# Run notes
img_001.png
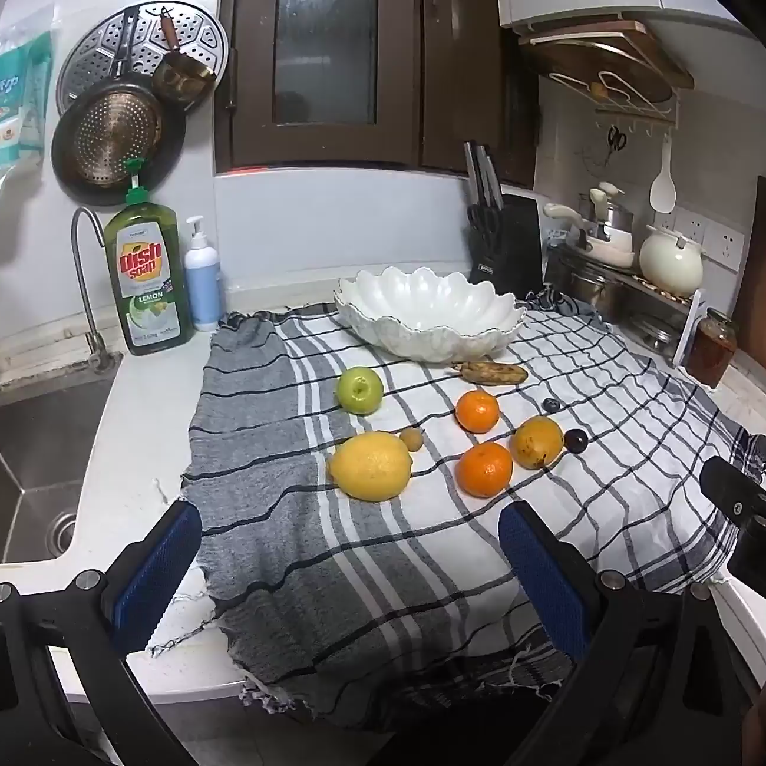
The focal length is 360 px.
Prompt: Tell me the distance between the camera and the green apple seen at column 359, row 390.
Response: Judging by eye, the green apple seen at column 359, row 390 is 36.2 cm from the camera.

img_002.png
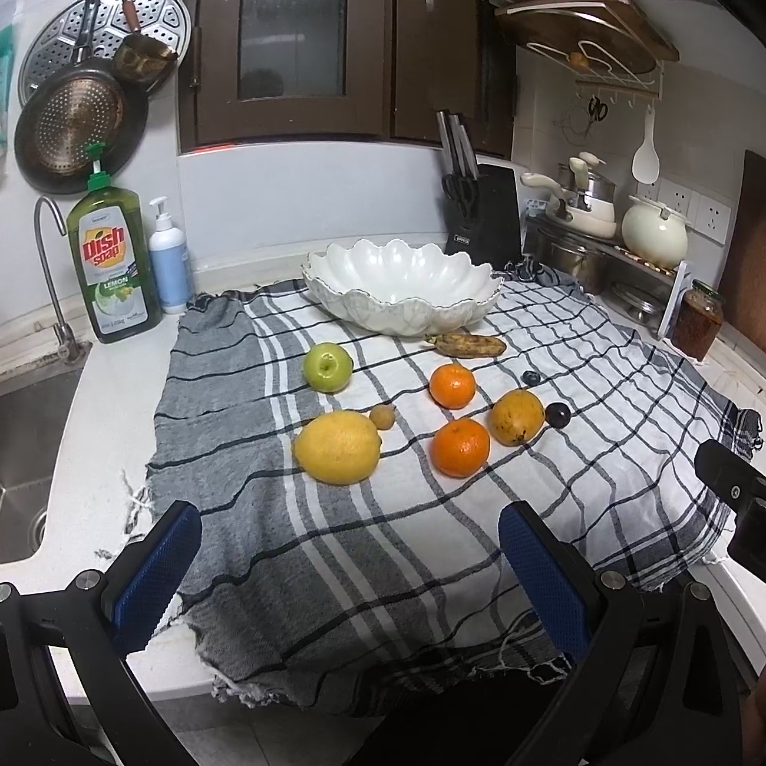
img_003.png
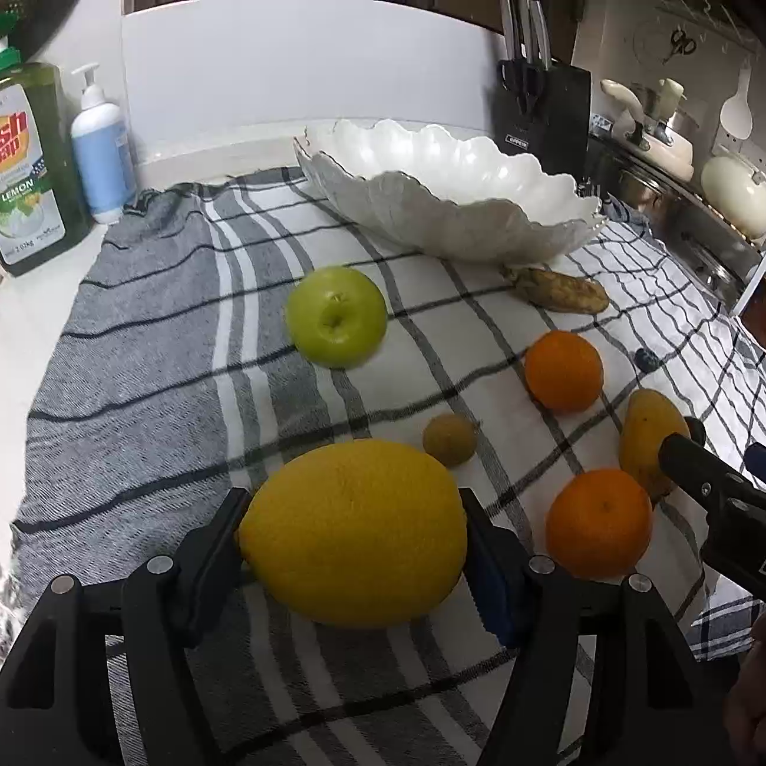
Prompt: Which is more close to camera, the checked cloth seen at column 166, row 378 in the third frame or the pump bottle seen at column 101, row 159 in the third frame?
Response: The nearer to the camera, of the checked cloth seen at column 166, row 378 in the third frame and the pump bottle seen at column 101, row 159 in the third frame, is the checked cloth.

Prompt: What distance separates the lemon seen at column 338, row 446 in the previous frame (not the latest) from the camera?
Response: The scene depth at the lemon seen at column 338, row 446 in the previous frame (not the latest) is 25.0 cm.

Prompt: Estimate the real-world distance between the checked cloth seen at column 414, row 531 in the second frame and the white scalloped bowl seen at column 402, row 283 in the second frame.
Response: The distance from the checked cloth seen at column 414, row 531 in the second frame to the white scalloped bowl seen at column 402, row 283 in the second frame is 44.3 cm.

